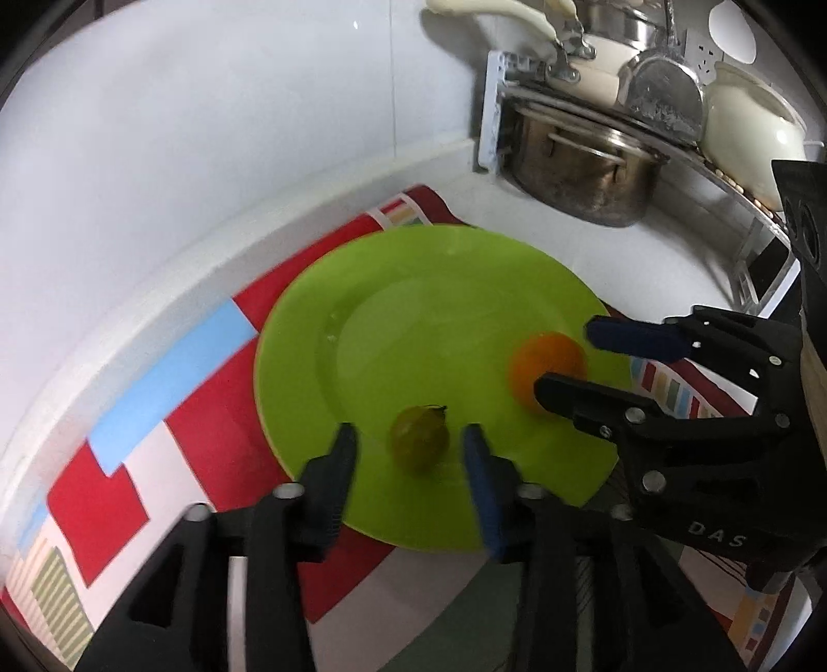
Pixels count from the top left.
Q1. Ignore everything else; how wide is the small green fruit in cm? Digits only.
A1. 2.8

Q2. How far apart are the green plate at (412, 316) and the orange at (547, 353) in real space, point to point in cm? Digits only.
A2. 8.8

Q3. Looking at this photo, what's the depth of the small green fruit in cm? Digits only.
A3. 13.7

